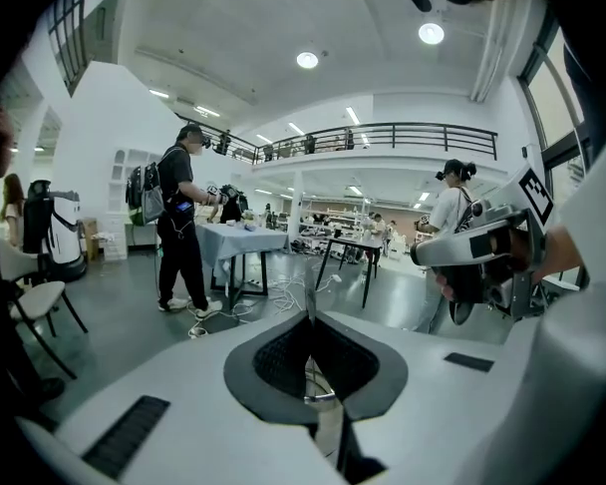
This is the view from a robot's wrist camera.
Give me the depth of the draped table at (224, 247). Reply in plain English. From the viewpoint of this photo, the draped table at (224, 247) is 1.07 metres away.
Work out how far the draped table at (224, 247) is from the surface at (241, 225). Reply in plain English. The direct distance between the draped table at (224, 247) and the surface at (241, 225) works out to 0.60 metres.
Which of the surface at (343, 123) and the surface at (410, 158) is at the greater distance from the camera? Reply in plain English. As for the surface at (343, 123) and the surface at (410, 158), the farther away is the surface at (343, 123).
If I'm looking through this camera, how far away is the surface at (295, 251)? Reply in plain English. In this image, the depth of the surface at (295, 251) is roughly 4.57 metres.
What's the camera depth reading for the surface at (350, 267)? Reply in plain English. The distance between the camera and the surface at (350, 267) comes out to 3.62 metres.
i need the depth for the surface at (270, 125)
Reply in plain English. The surface at (270, 125) has a depth from the camera of 6.42 metres.
